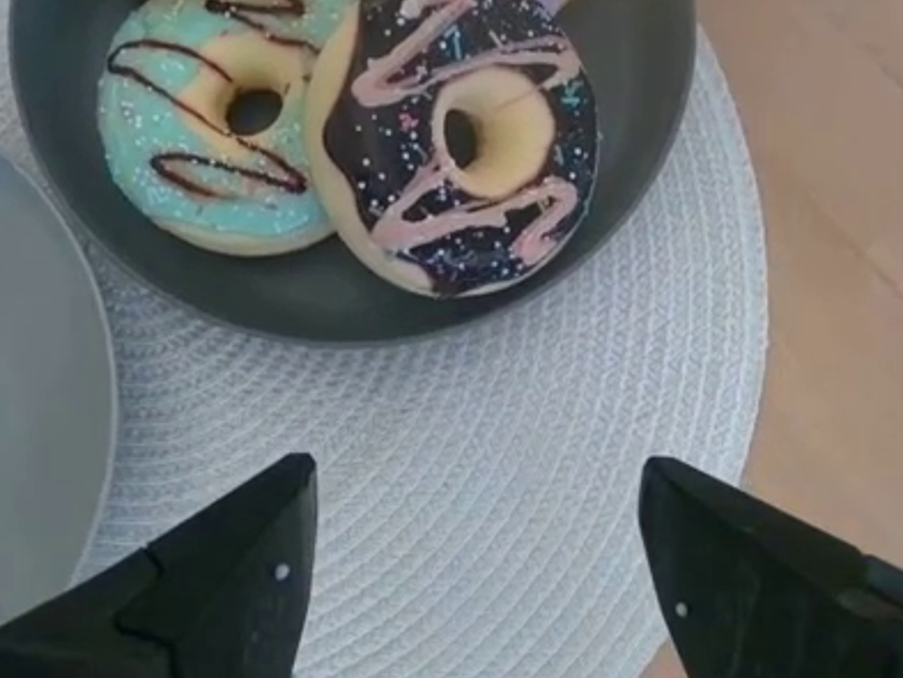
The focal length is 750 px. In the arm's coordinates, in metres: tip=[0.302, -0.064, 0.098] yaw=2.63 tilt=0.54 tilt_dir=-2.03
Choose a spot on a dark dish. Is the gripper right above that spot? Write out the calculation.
Dark dish: at (660, 104)
Where the gripper would land: (469, 513)
Offset right in the picture: about 0.057 m
Offset up in the picture: about 0.117 m
Picture right, in the arm's axes = (cos(yaw), sin(yaw)) = (cos(2.63), sin(2.63)) = (-0.872, 0.490)
Picture up, in the arm's axes = (-sin(yaw), cos(yaw)) = (-0.490, -0.872)
Move = offset right * picture right + offset up * picture up = 0.057 * (-0.872, 0.490) + 0.117 * (-0.490, -0.872) = (-0.107, -0.074) m
New position = tip + move = (0.302, -0.064) + (-0.107, -0.074) = (0.195, -0.138) m
Length of the move = sqrt((-0.107)^2 + (-0.074)^2) = 0.130 m
Lined up (within 0.02 m)? 0.130 >= 0.02, so no
